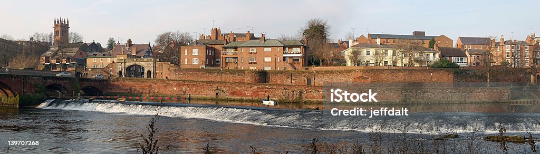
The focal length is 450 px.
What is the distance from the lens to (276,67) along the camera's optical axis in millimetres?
63406

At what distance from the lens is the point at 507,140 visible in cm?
2067

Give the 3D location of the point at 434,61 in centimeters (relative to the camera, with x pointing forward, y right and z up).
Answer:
(6600, 2384, 226)

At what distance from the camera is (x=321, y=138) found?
71.5 feet

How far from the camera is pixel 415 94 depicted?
51250 mm

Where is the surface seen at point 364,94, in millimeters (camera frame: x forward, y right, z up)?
(52625, 10954, -2044)

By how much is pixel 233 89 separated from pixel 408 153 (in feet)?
132

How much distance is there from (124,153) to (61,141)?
5.26 m

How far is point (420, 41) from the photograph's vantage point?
77.3 m

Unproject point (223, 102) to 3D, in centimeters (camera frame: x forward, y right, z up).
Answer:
(4853, -498, -273)

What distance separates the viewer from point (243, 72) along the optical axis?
59.5m

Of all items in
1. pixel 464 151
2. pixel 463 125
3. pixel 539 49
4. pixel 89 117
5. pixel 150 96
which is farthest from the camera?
pixel 539 49

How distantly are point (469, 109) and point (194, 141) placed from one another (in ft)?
96.5

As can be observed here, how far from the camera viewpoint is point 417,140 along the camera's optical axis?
65.5 feet

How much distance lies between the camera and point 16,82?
44.5 m

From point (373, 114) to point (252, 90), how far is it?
2329cm

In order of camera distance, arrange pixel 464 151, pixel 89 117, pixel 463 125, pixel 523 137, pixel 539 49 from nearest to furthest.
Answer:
pixel 464 151 → pixel 523 137 → pixel 463 125 → pixel 89 117 → pixel 539 49

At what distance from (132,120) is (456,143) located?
20822 mm

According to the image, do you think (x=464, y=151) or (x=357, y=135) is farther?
(x=357, y=135)

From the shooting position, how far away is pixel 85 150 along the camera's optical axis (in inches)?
751

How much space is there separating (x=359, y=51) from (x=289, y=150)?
5001cm

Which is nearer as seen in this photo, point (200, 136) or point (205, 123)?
point (200, 136)

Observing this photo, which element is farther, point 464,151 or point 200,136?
point 200,136
